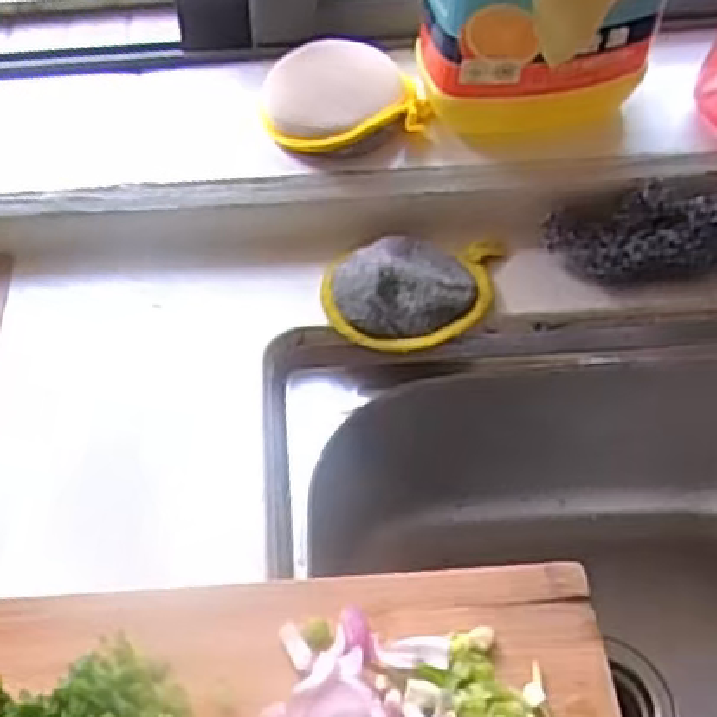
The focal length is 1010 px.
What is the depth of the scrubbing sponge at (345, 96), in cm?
67.9
